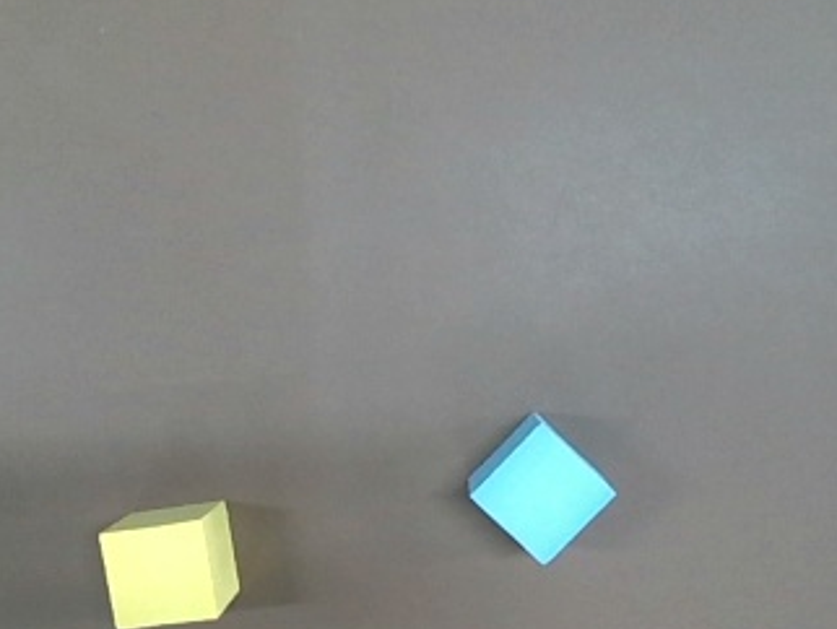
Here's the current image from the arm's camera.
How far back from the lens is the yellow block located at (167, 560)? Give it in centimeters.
Estimated at 58.7 cm.

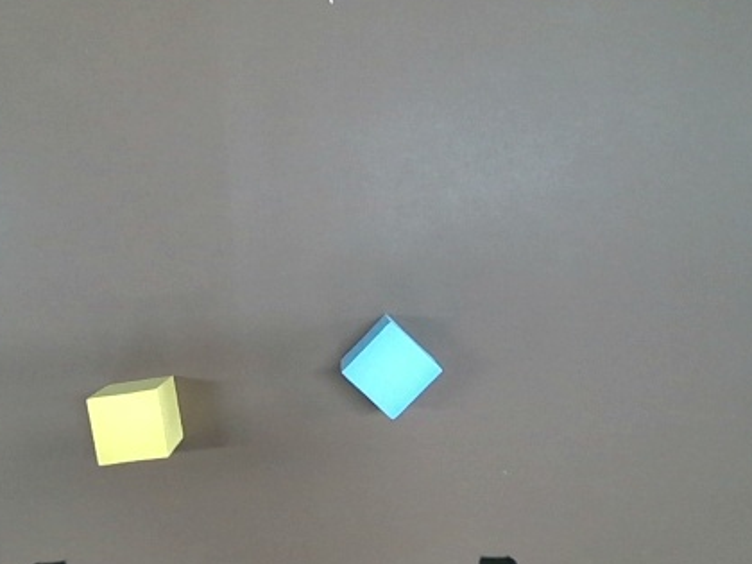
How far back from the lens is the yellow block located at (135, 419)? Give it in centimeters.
Estimated at 58.7 cm.

